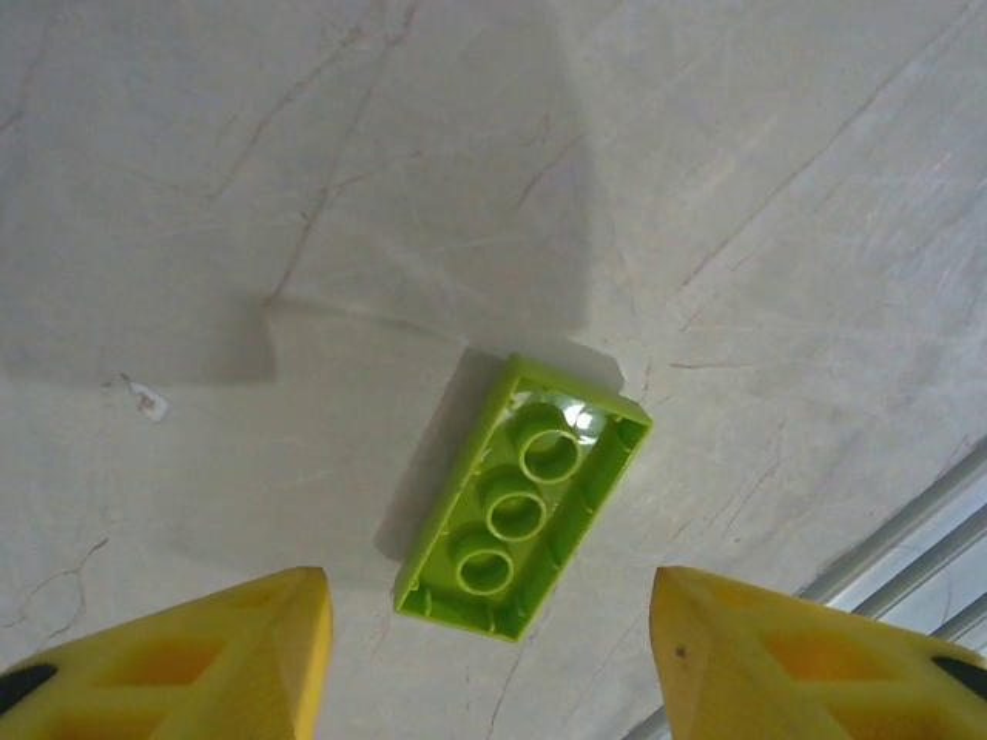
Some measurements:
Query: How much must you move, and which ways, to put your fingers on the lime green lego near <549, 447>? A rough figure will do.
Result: 1 centimeter to the right; 0 centimeters up; 4 centimeters forward.
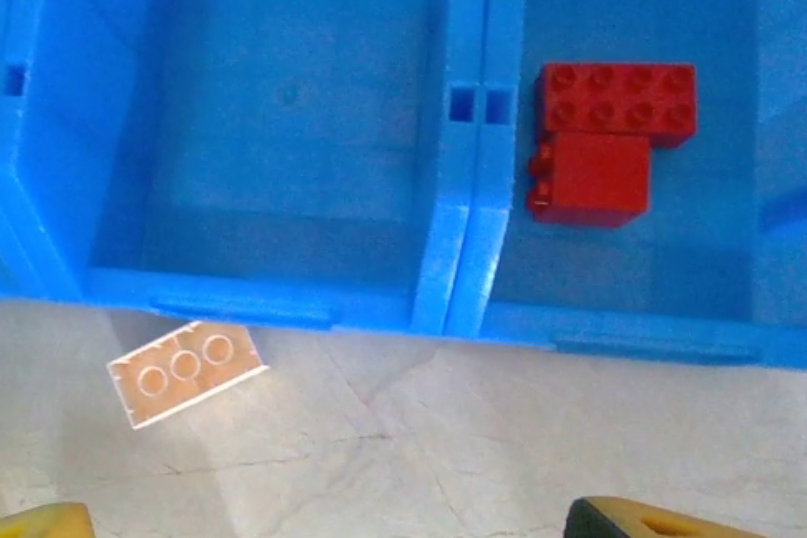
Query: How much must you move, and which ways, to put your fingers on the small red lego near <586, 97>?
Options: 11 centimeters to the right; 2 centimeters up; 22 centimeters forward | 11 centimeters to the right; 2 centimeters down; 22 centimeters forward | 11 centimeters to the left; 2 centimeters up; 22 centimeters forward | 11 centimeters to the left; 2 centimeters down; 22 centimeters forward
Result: 11 centimeters to the right; 2 centimeters up; 22 centimeters forward
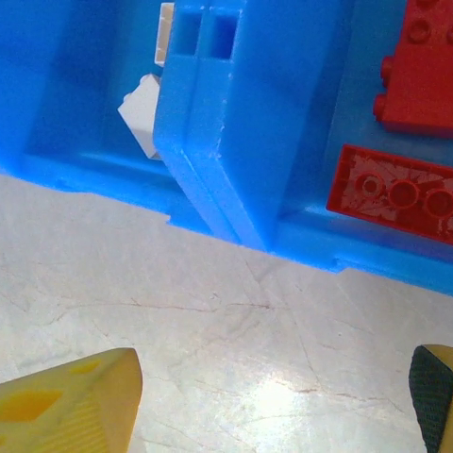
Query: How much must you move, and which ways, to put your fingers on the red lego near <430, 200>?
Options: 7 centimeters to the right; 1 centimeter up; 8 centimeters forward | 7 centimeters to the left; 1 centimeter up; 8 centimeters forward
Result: 7 centimeters to the right; 1 centimeter up; 8 centimeters forward
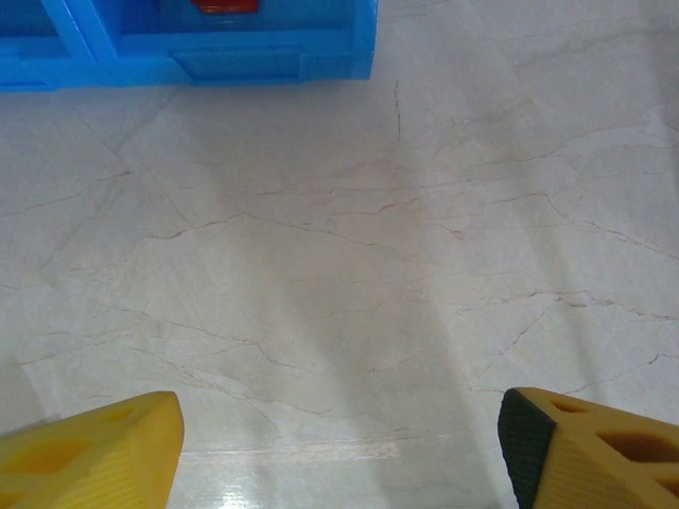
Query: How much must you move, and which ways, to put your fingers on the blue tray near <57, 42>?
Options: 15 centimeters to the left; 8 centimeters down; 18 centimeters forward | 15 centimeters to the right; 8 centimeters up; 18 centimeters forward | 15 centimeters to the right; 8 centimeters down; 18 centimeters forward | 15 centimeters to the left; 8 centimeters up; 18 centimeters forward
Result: 15 centimeters to the left; 8 centimeters up; 18 centimeters forward
